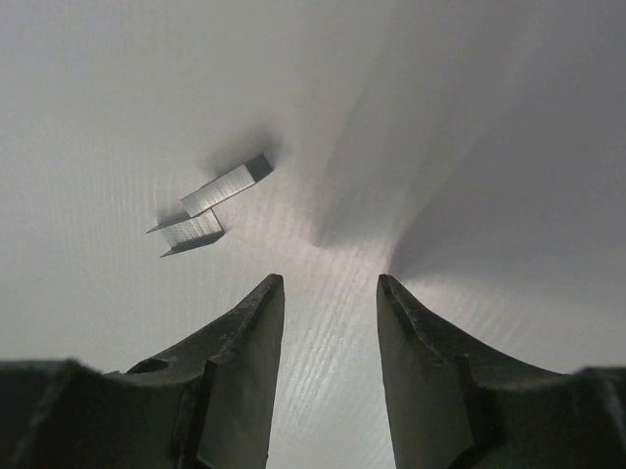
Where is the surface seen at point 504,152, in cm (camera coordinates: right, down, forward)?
(5.5, -2.3, 11.8)

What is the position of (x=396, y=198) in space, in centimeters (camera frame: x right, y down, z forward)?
(2.8, -1.2, 13.7)

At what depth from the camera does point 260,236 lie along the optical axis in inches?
6.63

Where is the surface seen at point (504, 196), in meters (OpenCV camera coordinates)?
(0.058, -0.011, 0.123)

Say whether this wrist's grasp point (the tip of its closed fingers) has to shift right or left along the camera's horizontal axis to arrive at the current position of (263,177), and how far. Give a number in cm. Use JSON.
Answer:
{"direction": "left", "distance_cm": 2.3}

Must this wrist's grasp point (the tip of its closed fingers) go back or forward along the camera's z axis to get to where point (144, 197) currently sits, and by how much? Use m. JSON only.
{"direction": "forward", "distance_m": 0.034}

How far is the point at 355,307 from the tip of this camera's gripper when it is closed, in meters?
0.023

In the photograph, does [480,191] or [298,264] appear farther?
[298,264]

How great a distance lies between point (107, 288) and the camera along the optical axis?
0.227m

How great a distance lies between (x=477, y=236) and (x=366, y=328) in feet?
0.200

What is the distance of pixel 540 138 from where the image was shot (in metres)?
0.112

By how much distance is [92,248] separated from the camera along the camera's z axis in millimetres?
216

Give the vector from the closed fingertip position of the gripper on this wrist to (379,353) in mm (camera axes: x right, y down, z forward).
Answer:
(22, 32, 23)

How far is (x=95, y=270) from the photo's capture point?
0.223 metres

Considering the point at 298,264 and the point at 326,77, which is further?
the point at 298,264

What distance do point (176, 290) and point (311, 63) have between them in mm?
129

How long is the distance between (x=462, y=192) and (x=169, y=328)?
165 mm

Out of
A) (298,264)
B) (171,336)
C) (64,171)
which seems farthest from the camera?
(171,336)

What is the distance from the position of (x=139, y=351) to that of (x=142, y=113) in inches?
5.64

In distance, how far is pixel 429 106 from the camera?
0.120 metres

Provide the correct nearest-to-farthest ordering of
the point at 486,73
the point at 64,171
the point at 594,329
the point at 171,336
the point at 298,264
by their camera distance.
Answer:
the point at 486,73 → the point at 594,329 → the point at 298,264 → the point at 64,171 → the point at 171,336

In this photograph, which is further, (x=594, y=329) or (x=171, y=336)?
(x=171, y=336)

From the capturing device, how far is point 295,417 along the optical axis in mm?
216

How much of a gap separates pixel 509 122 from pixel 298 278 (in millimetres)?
96

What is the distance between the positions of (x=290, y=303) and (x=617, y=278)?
118mm

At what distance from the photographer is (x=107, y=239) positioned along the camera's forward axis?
0.207m

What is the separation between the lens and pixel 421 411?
0.075 m
